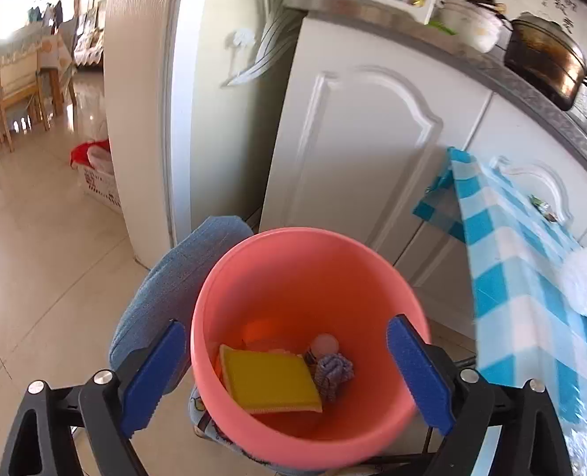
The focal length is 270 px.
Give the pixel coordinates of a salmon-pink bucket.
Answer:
(303, 276)

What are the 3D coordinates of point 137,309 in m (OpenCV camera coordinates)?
(-0.144, 0.066, 0.215)

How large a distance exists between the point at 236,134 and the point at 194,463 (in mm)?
800

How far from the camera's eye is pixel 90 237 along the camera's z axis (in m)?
0.813

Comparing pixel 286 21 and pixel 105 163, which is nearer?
pixel 286 21

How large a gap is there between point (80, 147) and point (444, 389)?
1.289 metres

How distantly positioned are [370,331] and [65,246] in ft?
3.470

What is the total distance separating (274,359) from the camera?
32.9 centimetres

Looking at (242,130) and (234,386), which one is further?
(242,130)

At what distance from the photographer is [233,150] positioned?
64.6 centimetres

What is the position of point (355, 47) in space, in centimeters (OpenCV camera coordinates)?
(12.5, -37.4, 42.6)

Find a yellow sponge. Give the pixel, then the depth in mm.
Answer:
[270, 382], 302 mm

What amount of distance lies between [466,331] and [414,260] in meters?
0.351

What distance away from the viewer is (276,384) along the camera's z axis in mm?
303

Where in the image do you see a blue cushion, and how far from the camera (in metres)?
[175, 285], 0.246 metres

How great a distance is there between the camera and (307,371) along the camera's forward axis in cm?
32.9

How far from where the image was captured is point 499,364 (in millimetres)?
154

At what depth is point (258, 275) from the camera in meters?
0.295

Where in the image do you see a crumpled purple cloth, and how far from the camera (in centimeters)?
(334, 371), 31.7 centimeters

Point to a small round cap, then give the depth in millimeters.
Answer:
(325, 345), 346 millimeters

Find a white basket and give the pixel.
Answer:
(100, 179)

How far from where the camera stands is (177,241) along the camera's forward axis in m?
0.554

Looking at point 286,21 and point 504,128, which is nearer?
point 504,128
